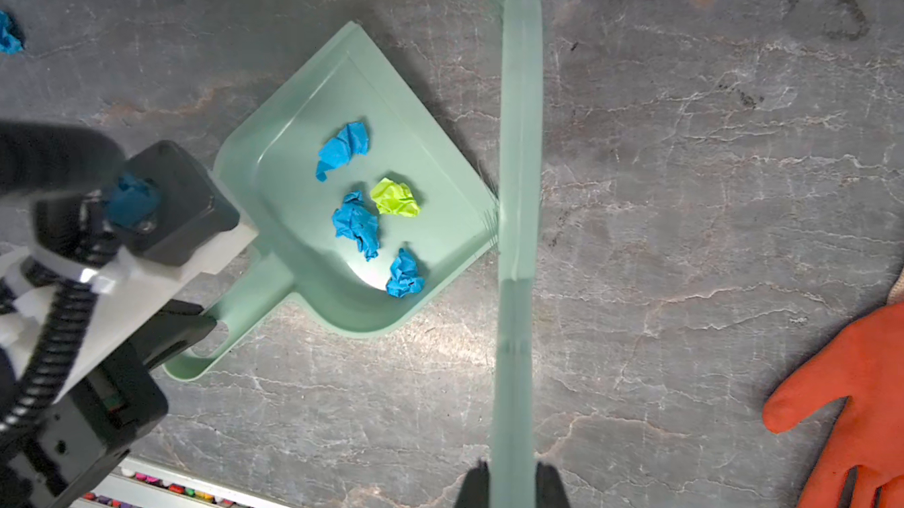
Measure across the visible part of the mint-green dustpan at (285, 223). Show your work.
Real size ≈ 14.6 cm
Endpoints: (220, 151), (382, 332)
Size in pixels = √((382 - 220)² + (332 - 151)²) = 243 px
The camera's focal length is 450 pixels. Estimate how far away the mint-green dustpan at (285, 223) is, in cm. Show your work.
Distance from the camera = focal length · real size / size in pixels = 450 · 14.6 / 243 = 27.0 cm
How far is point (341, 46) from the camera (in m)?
0.275
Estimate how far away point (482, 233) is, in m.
0.297
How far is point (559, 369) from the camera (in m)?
0.314
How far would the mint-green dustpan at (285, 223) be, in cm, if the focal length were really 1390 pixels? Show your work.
Distance from the camera = focal length · real size / size in pixels = 1390 · 14.6 / 243 = 83.5 cm
